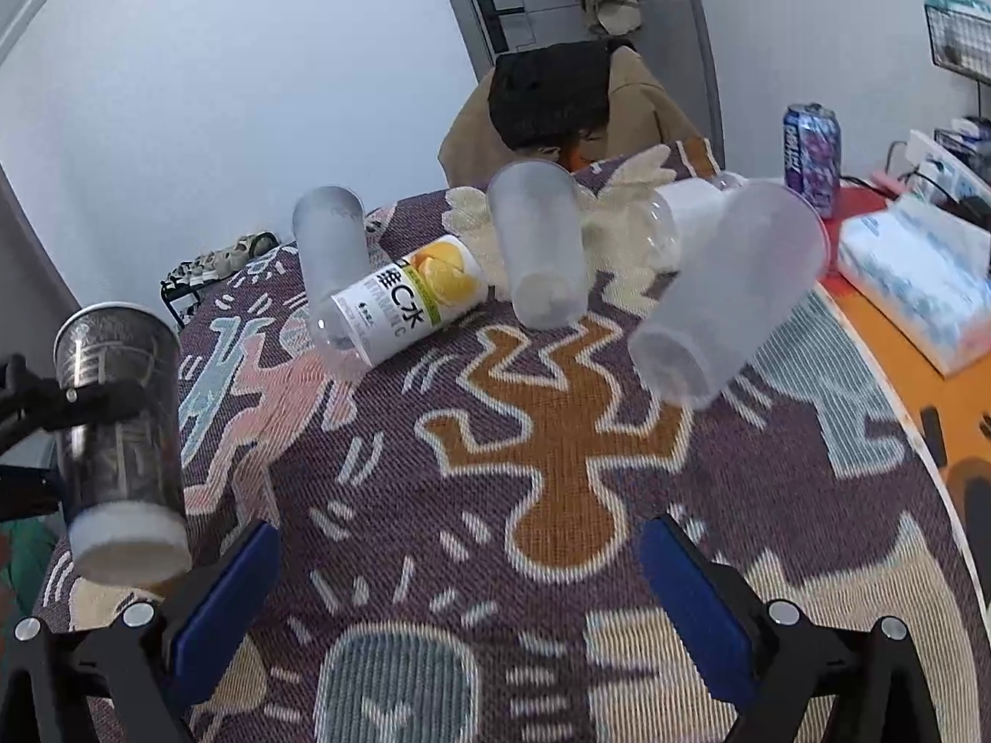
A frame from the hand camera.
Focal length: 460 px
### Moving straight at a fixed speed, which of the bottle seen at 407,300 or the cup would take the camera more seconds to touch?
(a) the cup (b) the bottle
(b) the bottle

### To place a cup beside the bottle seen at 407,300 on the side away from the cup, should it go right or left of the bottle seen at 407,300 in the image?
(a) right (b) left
(a) right

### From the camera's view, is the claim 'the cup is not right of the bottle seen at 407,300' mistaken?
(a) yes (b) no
(b) no

